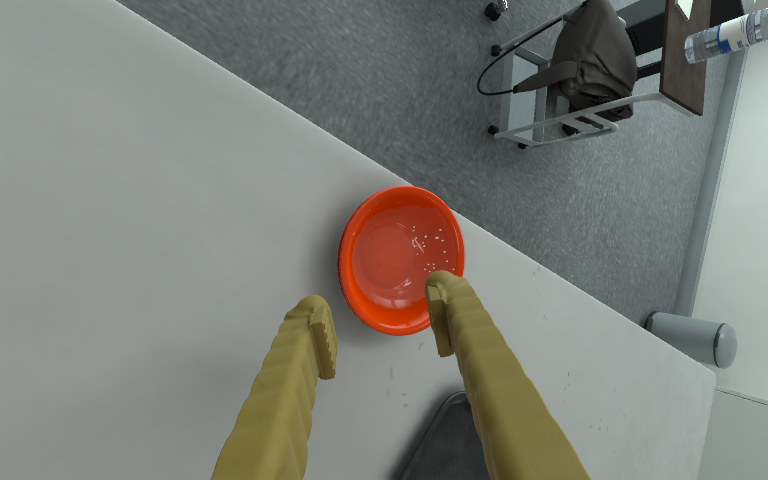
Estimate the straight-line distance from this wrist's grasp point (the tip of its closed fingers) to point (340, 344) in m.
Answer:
0.185

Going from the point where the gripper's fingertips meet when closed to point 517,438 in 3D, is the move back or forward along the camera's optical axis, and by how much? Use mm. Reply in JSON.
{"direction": "back", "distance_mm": 141}

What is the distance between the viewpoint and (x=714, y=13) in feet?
4.253

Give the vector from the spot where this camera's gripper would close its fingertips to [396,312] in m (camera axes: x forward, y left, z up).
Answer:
(0.169, -0.015, -0.030)

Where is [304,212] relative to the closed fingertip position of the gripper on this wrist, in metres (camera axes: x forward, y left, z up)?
(0.143, 0.078, 0.075)

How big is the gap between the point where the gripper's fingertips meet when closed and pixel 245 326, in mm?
176

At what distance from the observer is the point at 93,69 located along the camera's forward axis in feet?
0.927

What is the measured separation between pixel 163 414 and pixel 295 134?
0.905 ft

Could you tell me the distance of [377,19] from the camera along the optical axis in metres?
1.254

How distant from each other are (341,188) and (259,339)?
0.171 metres

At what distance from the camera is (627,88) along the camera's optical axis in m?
1.144

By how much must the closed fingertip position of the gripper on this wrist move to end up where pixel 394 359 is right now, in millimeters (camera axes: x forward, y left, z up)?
(204, -14, -92)

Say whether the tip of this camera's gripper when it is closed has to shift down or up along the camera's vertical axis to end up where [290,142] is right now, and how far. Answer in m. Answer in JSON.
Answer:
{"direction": "up", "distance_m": 0.143}

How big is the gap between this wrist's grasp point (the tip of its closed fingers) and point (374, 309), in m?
0.155

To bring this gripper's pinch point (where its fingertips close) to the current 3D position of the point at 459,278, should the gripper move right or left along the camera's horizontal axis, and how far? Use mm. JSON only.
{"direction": "right", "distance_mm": 47}

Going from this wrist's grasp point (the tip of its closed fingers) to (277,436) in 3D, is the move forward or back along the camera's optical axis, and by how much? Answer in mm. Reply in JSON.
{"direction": "back", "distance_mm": 121}

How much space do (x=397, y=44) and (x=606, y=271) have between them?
1.634 metres

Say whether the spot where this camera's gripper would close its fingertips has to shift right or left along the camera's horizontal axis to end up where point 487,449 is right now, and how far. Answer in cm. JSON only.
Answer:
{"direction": "right", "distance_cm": 3.1}

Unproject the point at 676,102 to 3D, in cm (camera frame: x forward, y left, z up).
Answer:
(104.9, -83.0, 39.0)

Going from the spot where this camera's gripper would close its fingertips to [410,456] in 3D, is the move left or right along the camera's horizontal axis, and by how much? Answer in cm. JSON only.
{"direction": "right", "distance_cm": 3.4}
